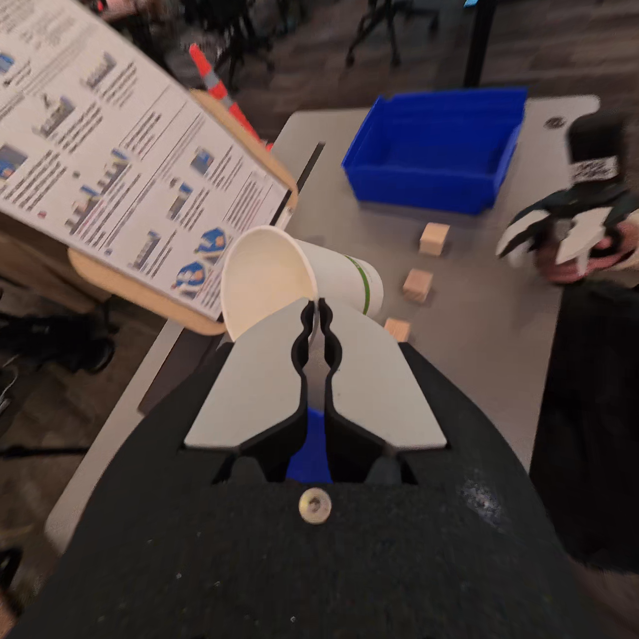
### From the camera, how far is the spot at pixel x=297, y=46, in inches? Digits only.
99.5

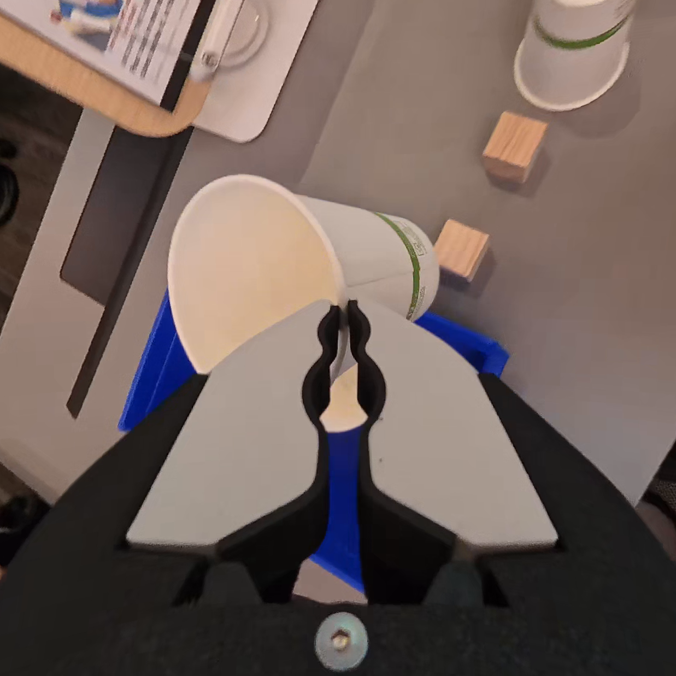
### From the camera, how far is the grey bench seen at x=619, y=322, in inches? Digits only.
14.5

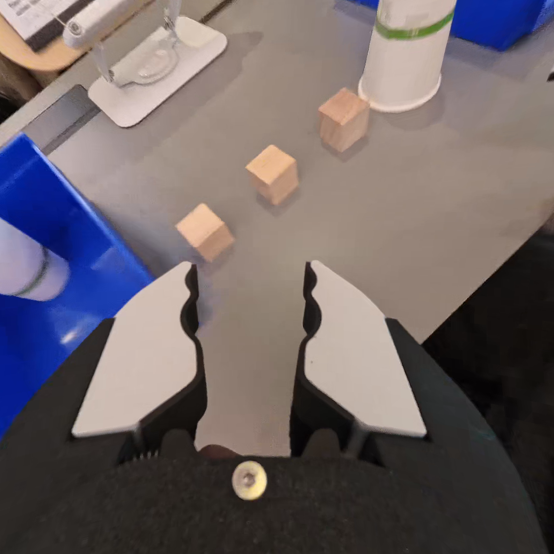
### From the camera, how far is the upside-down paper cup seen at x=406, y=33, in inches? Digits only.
11.2

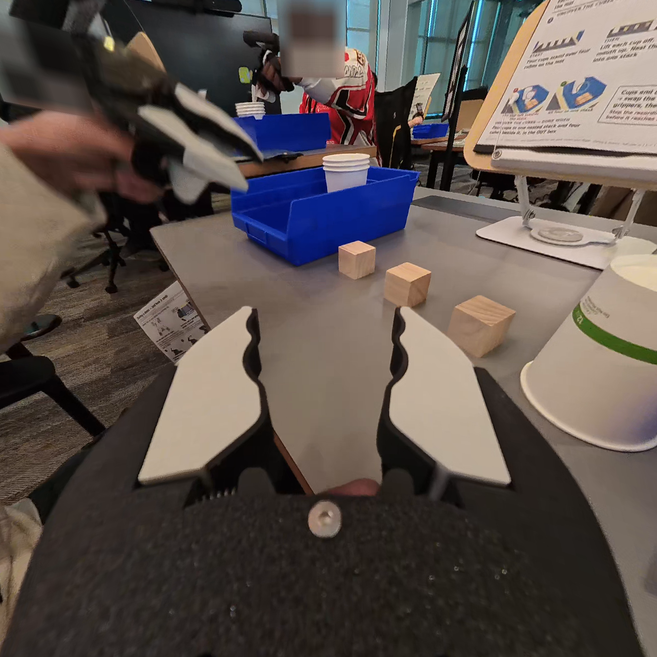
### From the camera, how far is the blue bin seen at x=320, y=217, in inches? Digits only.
16.4

